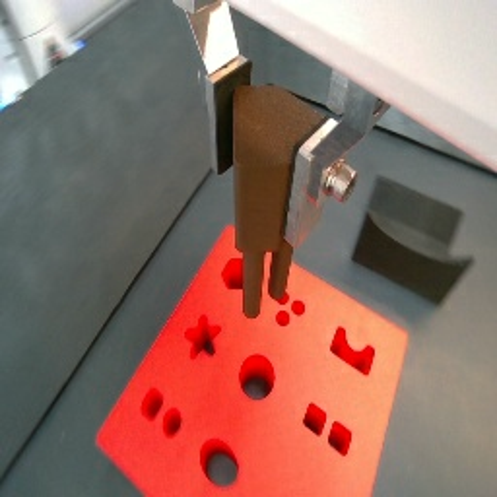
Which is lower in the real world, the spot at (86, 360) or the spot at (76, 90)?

the spot at (86, 360)

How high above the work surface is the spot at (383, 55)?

12 inches

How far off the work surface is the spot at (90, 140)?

4 inches

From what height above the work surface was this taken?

14 inches

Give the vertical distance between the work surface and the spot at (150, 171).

2 inches

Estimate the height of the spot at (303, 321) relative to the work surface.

2 inches

